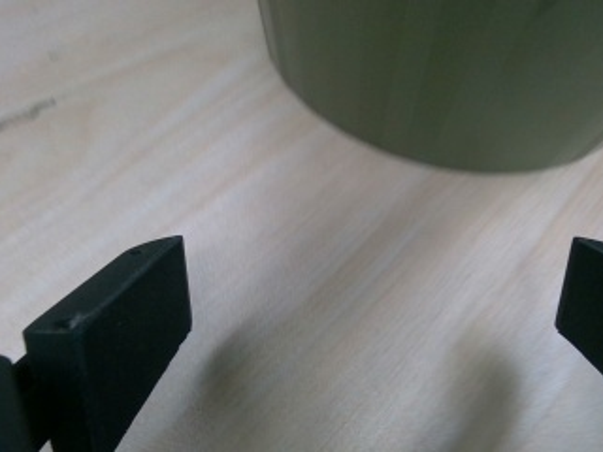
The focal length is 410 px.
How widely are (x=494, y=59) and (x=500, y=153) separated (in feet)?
0.127

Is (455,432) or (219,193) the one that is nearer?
(455,432)

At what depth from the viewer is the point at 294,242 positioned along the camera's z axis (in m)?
0.125

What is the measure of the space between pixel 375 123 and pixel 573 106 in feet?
0.184

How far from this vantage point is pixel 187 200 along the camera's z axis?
13.4cm

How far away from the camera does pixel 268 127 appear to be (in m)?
0.148

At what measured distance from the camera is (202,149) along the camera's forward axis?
14.4 cm

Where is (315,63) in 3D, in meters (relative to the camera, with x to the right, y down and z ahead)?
(0.005, -0.051, 0.127)

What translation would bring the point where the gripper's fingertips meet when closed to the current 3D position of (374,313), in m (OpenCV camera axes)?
(0.001, 0.017, 0.002)

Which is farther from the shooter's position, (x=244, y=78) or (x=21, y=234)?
(x=244, y=78)

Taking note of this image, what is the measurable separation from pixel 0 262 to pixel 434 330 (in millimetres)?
125

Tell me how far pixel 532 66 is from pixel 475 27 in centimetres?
1.8

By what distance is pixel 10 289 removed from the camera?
0.397ft

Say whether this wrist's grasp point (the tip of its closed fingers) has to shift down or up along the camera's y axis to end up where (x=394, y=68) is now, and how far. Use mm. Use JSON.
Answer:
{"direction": "up", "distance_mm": 50}

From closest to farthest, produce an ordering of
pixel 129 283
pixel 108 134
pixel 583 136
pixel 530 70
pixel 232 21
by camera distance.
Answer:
1. pixel 129 283
2. pixel 530 70
3. pixel 583 136
4. pixel 108 134
5. pixel 232 21

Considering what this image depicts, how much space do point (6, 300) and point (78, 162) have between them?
4.8 cm

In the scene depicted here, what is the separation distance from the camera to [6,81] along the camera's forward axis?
162 millimetres

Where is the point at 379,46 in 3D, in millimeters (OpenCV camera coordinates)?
(20, -46, 104)

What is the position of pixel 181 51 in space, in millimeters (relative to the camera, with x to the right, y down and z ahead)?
(-48, -70, 169)

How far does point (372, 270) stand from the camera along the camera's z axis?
120mm

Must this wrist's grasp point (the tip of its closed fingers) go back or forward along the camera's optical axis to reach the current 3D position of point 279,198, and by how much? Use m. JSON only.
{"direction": "forward", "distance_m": 0.021}

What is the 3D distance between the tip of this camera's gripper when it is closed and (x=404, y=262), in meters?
0.015

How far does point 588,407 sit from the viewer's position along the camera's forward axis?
9.9 cm

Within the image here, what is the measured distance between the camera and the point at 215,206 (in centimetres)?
13.2

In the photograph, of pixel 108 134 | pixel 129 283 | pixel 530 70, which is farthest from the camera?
pixel 108 134

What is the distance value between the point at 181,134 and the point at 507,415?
0.133m

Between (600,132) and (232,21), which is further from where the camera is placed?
(232,21)
